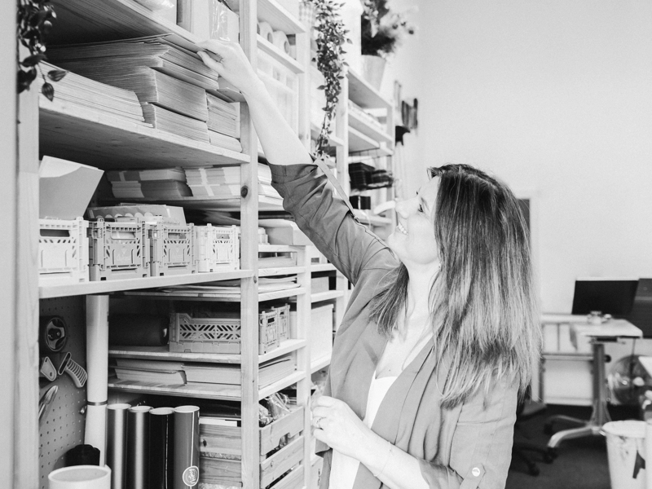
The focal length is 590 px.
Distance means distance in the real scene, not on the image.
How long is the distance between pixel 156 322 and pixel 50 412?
1.22 feet

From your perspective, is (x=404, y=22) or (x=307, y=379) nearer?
(x=307, y=379)

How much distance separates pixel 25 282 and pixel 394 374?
33.0 inches

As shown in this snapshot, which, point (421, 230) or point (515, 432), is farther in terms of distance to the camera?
point (515, 432)

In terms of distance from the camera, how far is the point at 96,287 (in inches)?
38.5

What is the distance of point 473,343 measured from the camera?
1289mm

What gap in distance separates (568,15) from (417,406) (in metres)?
5.58

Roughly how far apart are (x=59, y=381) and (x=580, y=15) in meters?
5.91

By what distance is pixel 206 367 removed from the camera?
1610 mm

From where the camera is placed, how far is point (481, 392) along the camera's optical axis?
4.08 feet

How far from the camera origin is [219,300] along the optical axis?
1586 mm

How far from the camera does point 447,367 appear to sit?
51.0 inches

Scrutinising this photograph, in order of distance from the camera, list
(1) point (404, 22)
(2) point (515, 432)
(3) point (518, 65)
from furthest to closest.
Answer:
(3) point (518, 65) > (2) point (515, 432) > (1) point (404, 22)

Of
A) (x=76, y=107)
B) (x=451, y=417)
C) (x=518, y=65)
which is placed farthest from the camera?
(x=518, y=65)

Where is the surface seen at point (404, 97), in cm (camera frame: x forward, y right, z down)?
(522, 70, -130)

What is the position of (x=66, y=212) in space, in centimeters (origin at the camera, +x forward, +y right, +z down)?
(107, -47, -6)

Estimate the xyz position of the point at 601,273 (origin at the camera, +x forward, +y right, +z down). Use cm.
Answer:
(559, 262, 28)

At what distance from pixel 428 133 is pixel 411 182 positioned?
1.11 metres

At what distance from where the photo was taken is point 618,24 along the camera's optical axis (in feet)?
18.5

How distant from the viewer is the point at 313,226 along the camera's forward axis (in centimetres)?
160

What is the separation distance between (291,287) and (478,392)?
2.98ft

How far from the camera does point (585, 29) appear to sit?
224 inches

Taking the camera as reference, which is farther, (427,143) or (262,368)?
(427,143)
